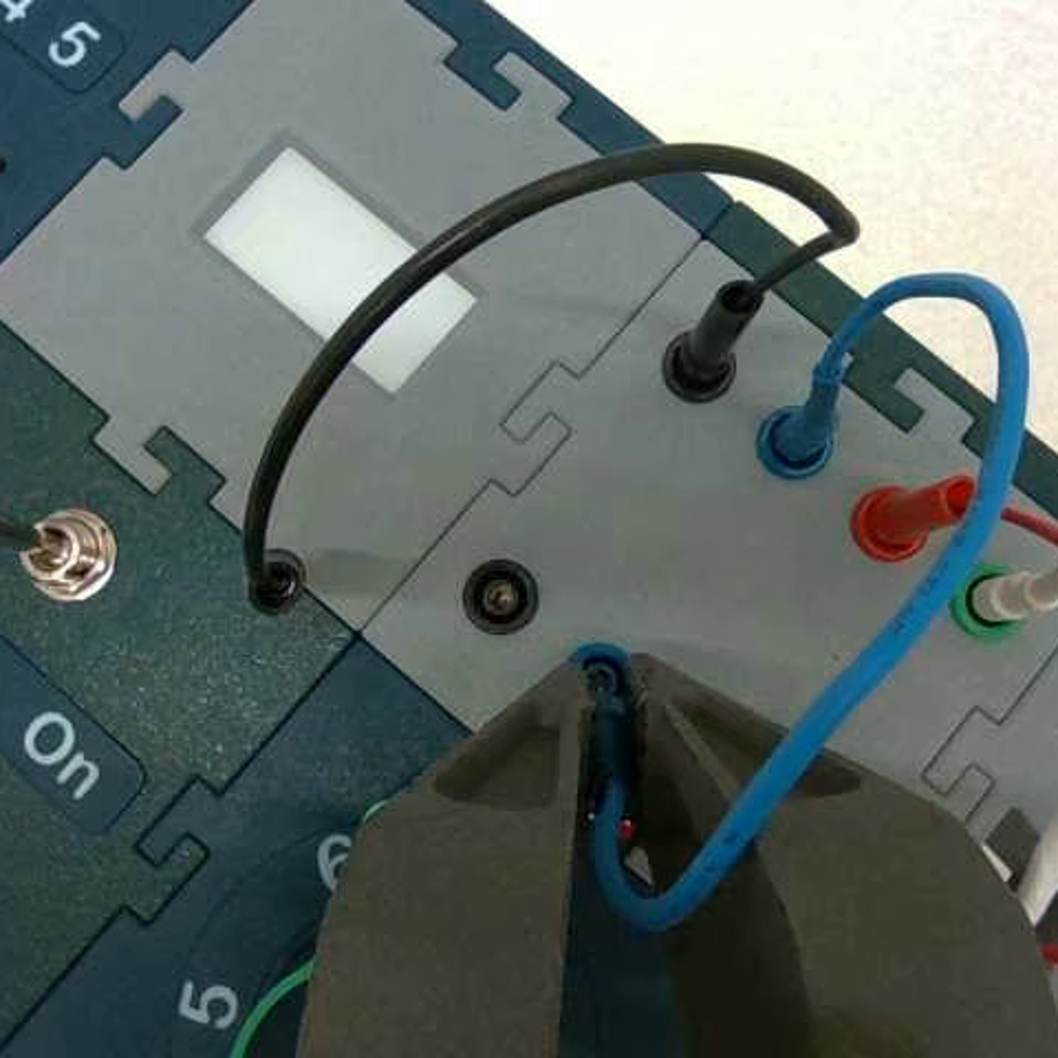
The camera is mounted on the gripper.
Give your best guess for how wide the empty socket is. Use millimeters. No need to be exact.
approx. 13 millimetres

